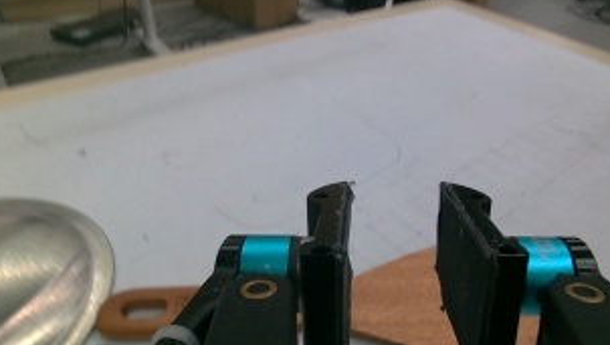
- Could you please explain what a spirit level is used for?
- A spirit level is used to check whether a surface is perfectly horizontal or vertical.
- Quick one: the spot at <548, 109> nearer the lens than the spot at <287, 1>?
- yes
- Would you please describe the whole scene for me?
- A black gripper with blue-green parts is open above a white tabletop with a light wooden edge. A brown wooden utensil with a slot in its handle lies beneath it, and part of a round, shiny metal object is at the left. Some blurry items, including a brown box, are visible beyond the table.
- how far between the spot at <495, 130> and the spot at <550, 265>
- 30.7 cm
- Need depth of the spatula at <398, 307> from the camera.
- 20.5 cm
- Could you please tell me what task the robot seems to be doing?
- The gripper seems to be reaching for the flat wooden utensil on the table.
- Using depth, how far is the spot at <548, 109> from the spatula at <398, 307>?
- 28.0 cm
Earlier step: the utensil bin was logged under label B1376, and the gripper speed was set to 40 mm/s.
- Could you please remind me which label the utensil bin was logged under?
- B1376
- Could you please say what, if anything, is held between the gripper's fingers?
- Nothing appears to be held.
